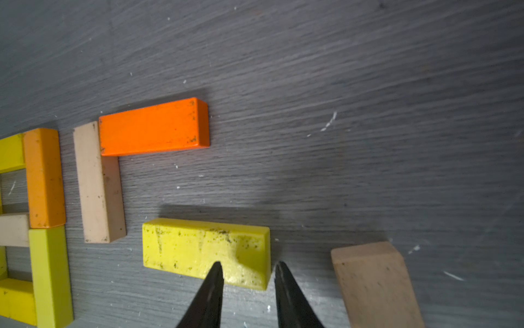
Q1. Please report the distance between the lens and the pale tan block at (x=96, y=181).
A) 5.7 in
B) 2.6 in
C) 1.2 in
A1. A

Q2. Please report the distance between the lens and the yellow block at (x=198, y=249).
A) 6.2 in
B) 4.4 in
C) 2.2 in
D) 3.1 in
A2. B

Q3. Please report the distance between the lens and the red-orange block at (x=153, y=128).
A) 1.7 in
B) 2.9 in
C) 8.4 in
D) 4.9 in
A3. D

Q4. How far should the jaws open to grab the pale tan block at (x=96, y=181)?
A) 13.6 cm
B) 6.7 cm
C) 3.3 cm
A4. C

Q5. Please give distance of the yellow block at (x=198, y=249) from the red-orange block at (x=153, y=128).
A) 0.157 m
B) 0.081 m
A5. B

